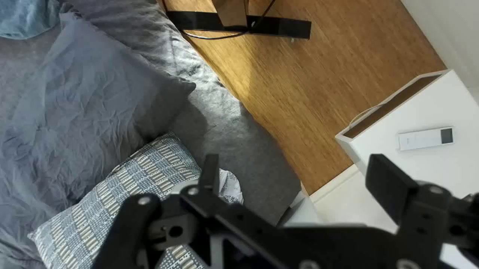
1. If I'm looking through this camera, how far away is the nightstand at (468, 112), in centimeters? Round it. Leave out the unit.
66
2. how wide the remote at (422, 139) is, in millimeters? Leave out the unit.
45
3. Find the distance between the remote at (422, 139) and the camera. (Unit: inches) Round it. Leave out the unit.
26
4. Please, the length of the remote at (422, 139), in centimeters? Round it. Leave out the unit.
13
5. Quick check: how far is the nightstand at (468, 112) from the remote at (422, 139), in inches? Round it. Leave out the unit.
5
